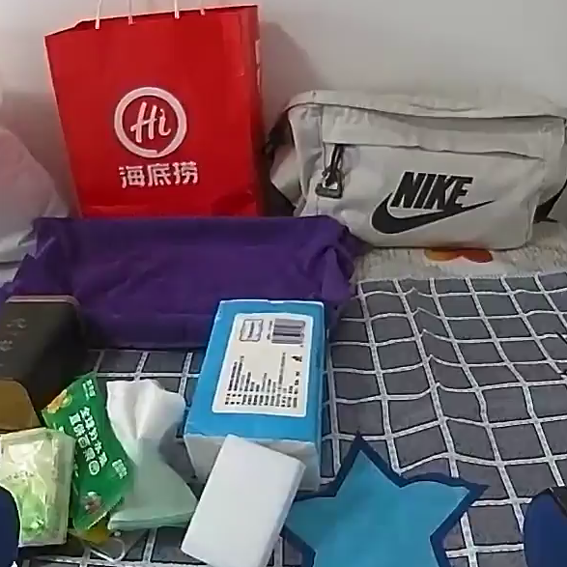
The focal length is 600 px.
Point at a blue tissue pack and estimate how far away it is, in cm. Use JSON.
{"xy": [261, 376], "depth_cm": 42.6}
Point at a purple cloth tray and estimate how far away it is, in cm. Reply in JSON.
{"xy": [193, 269], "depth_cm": 65.8}
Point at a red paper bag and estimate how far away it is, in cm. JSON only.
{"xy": [164, 115], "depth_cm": 63.7}
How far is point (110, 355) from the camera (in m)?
0.544
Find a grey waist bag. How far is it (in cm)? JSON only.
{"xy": [435, 173], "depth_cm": 63.9}
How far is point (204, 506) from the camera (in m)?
0.347
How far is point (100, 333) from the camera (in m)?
0.543
